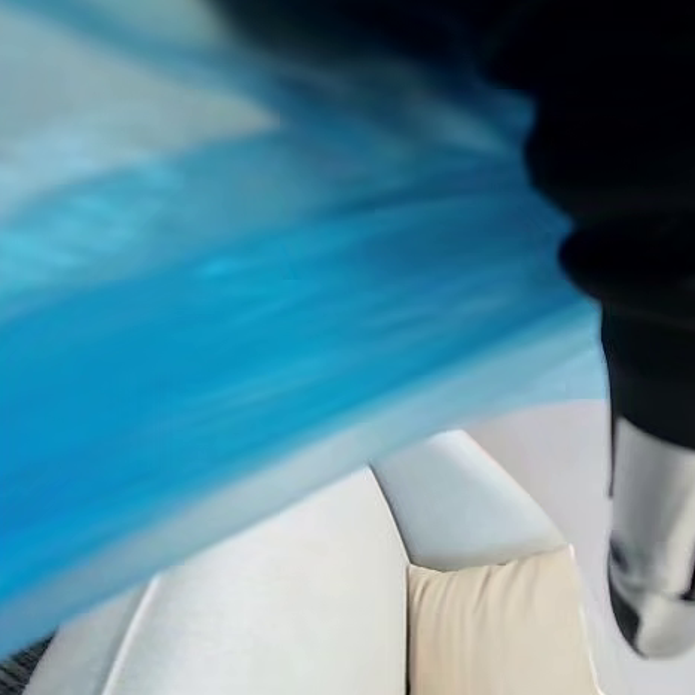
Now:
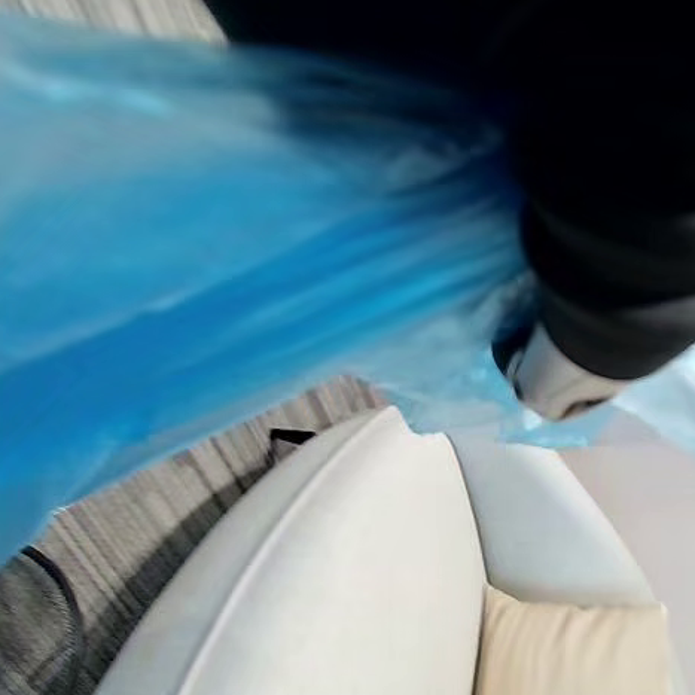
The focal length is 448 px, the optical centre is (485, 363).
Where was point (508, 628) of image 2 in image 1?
[433, 598]
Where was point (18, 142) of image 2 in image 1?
out of view
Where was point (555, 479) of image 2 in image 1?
[460, 451]
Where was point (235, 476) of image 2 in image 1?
hidden
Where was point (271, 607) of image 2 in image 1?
[173, 637]
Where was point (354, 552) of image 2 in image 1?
[259, 563]
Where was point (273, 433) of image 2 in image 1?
hidden
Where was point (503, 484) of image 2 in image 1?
[411, 465]
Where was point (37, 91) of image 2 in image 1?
out of view
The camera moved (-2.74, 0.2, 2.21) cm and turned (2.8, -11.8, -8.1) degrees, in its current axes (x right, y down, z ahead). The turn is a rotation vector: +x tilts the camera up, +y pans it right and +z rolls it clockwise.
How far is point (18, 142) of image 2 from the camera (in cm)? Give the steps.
Match in image 1: out of view, so can't triangulate
Depth by eye ≈ 6.4 cm
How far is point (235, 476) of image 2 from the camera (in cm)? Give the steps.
Match in image 1: hidden, so can't triangulate
Depth by eye ≈ 80.9 cm
